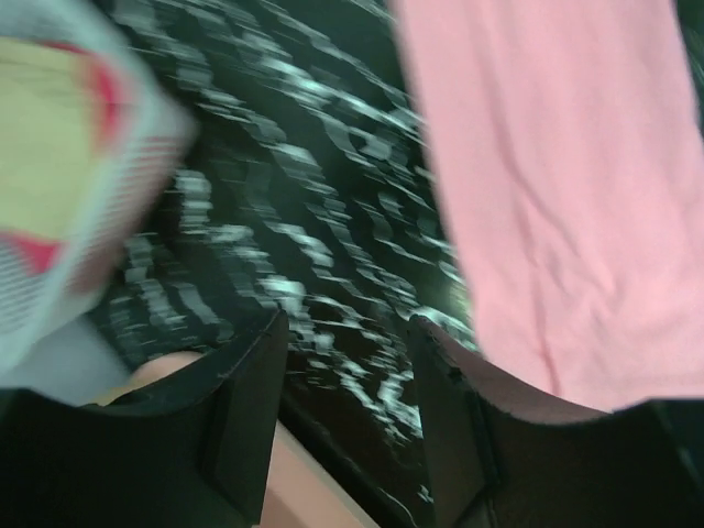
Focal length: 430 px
### The pink cloth at (558, 103) on the left side of the tool? (yes/no)
No.

### Still short of the pink cloth at (558, 103) after the jaws advance 110 mm straight ahead? (yes/no)
Yes.

